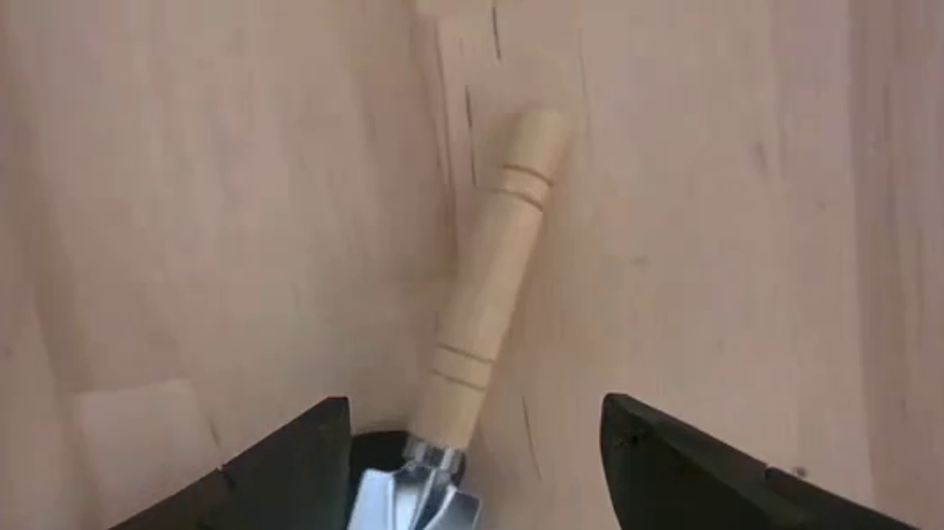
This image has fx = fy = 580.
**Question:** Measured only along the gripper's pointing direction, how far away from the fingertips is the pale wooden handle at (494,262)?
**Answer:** approx. 2.2 in

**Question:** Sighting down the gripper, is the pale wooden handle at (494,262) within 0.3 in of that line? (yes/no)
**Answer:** no

